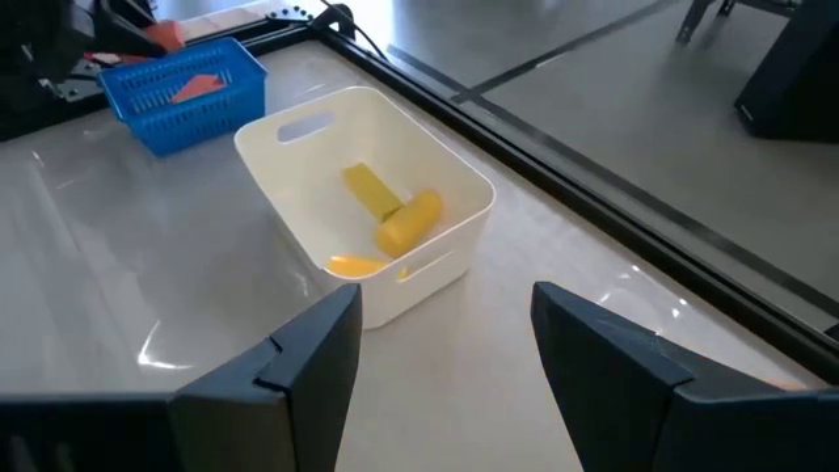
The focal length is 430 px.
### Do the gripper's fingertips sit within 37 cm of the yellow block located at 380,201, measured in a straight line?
Yes.

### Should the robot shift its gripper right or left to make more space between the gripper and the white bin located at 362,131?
Right.

